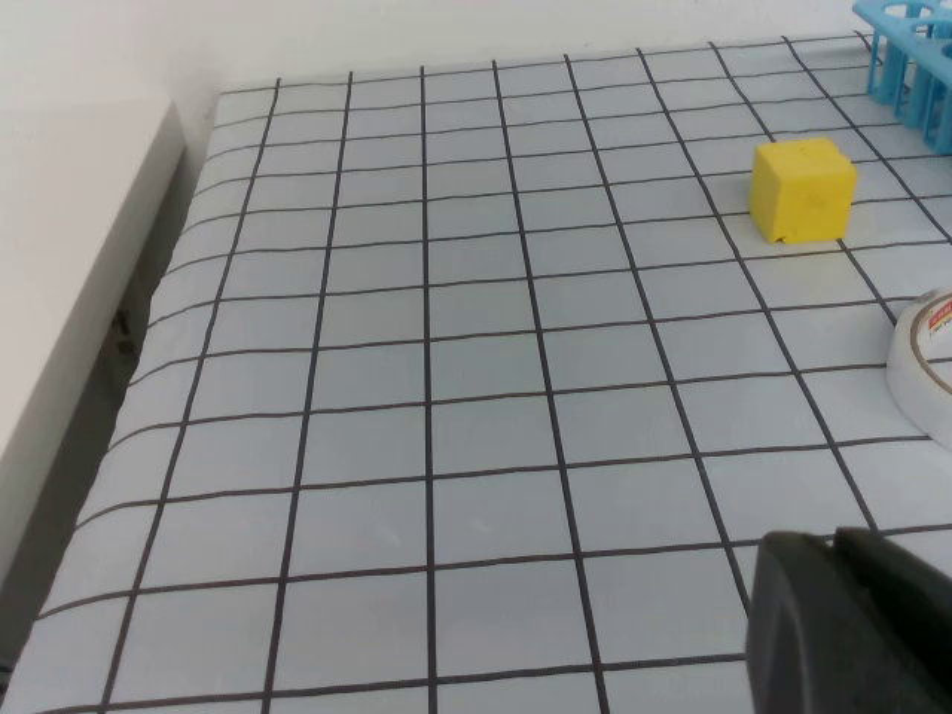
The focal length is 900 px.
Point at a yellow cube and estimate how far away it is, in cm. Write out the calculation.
Pixel: (802, 189)
Opposite edges: (750, 191), (854, 191)
Apparent size = 854 - 750 = 104 px
Real size: about 5.0 cm
Distance = focal length * real size / apparent size = 900 * 5.0 / 104 = 43.3 cm
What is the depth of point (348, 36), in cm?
67.1
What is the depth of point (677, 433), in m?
0.366
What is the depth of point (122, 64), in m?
0.687
